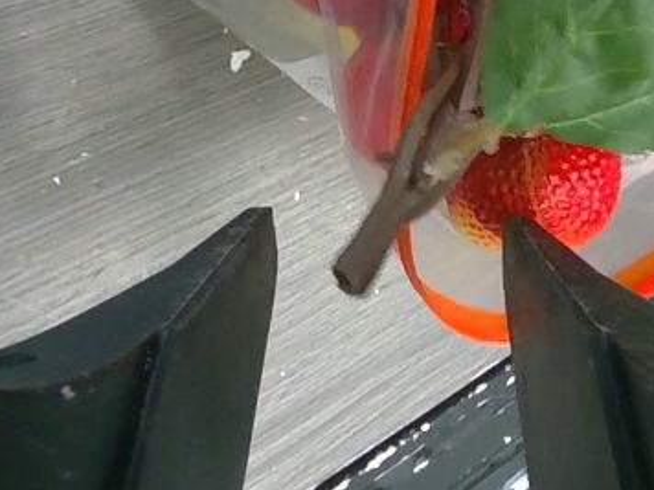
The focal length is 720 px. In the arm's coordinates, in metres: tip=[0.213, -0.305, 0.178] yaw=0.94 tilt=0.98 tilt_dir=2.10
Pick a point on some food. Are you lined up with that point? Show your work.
Food: pixel (550, 180)
Going straight down, the gripper lands at: (181, 181)
Gap right in the image ≈ 0.029 m
Gap up in the image ≈ 0.010 m
Image right, in the arm's axes = (cos(yaw), sin(yaw)) = (cos(0.94), sin(0.94)) = (0.590, 0.808)
Image up, in the arm's axes = (-sin(yaw), cos(yaw)) = (-0.808, 0.590)
Move = gap right × image right + gap up × image up = 0.029 × (0.590, 0.808) + 0.010 × (-0.808, 0.590) = (0.009, 0.029) m
Goal = tip + move = (0.213, -0.305) + (0.009, 0.029) = (0.222, -0.276) m
Distance to move = √(0.009² + 0.029²) = 0.030 m
Lined up (within 0.02 m)? 0.030 ≥ 0.02, so no
